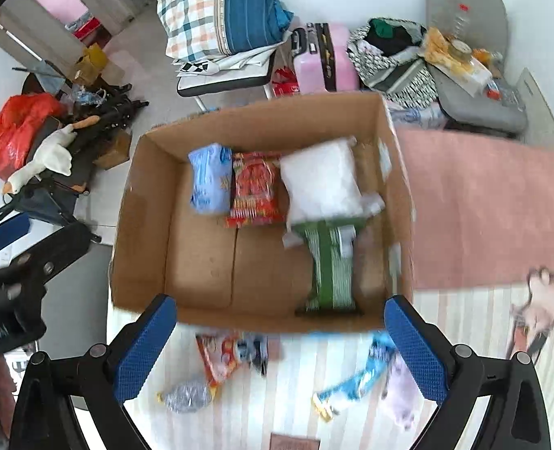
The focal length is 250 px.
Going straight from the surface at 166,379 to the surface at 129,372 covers 36.1 centimeters.
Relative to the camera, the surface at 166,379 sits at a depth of 32.7 centimeters.
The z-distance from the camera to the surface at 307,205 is 28.7 centimeters.
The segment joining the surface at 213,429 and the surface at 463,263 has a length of 44.8 centimeters.
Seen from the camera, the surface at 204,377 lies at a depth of 31.5 centimeters.
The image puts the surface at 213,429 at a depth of 29.0 centimeters.
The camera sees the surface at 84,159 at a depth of 141.4 centimeters.
